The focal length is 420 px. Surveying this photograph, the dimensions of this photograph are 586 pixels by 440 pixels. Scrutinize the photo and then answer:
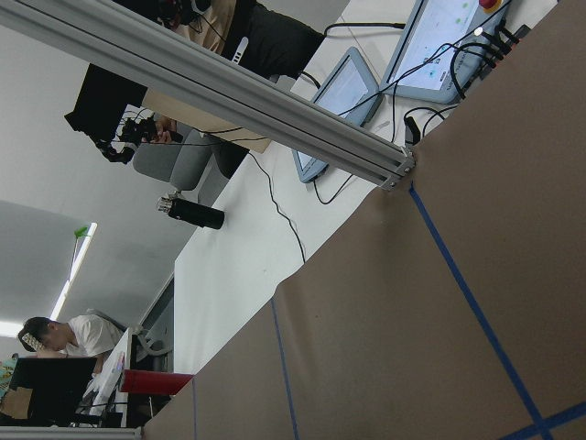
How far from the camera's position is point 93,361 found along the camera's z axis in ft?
6.413

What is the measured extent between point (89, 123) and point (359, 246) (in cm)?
89.5

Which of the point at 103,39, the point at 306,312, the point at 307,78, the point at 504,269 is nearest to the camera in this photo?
the point at 103,39

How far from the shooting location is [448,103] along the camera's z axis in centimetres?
74.2

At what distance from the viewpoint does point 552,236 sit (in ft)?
1.491

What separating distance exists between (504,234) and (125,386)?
3.688 feet

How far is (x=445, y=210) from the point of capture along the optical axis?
0.580 m

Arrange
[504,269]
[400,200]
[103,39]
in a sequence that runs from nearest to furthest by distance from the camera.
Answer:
[103,39], [504,269], [400,200]

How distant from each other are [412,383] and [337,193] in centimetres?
50.5

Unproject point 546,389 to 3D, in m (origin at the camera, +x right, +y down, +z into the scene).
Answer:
(0.251, 0.170, 0.421)

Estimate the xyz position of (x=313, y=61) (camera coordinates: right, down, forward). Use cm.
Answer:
(5.7, -46.0, 124.4)

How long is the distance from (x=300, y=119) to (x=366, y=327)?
12.85 inches

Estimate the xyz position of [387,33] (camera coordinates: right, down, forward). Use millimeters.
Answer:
(216, -426, 975)

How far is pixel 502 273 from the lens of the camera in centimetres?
49.0

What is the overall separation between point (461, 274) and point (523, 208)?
0.107 m

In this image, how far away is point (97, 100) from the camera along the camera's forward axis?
3.749 feet

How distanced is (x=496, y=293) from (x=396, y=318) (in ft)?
0.502

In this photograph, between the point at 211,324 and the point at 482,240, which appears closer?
the point at 482,240

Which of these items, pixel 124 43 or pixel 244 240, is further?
pixel 244 240

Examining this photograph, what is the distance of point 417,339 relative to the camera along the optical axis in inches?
22.16

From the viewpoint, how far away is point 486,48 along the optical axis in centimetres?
65.6

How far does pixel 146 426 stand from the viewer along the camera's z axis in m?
1.298
